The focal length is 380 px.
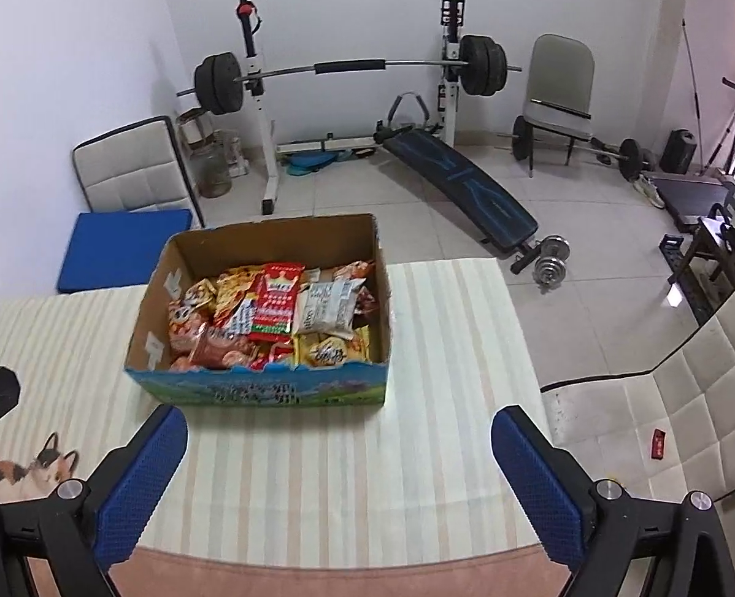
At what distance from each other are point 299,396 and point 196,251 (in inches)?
11.77

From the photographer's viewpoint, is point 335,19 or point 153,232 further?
point 335,19

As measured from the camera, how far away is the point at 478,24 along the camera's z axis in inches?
60.83

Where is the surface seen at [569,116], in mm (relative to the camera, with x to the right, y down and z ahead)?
(1109, -974, 1675)

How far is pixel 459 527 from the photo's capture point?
1.209 ft

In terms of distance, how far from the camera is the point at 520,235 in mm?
1544

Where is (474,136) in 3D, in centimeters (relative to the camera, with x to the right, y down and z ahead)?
(68.1, -100.5, 215.6)

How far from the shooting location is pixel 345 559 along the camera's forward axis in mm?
349

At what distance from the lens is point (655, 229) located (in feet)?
5.629

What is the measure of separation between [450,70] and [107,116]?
1503 millimetres

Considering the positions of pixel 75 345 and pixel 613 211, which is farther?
pixel 613 211

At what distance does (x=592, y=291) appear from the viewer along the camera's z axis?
1.464m

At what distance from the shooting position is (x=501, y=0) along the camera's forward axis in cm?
142.1

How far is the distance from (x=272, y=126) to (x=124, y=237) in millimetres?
1259

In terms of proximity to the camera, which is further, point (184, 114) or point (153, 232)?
point (184, 114)

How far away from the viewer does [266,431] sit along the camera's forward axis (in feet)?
1.476

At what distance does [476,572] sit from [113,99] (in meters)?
1.713

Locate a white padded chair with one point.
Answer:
(709, 394)
